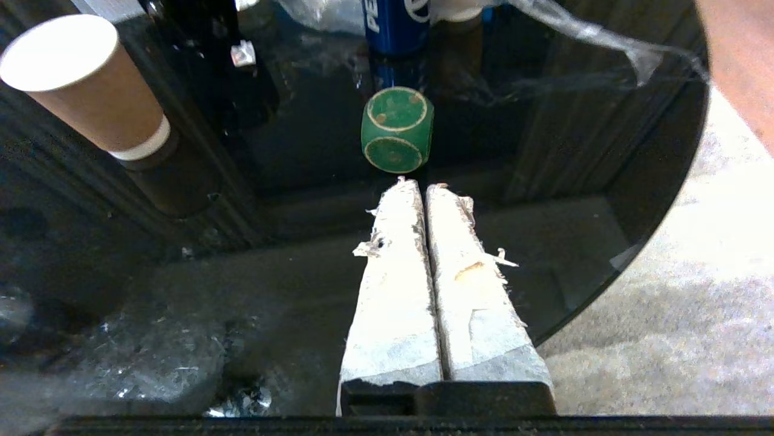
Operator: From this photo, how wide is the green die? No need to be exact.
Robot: Maybe 5 cm.
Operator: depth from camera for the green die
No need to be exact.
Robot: Somewhere near 28 cm.
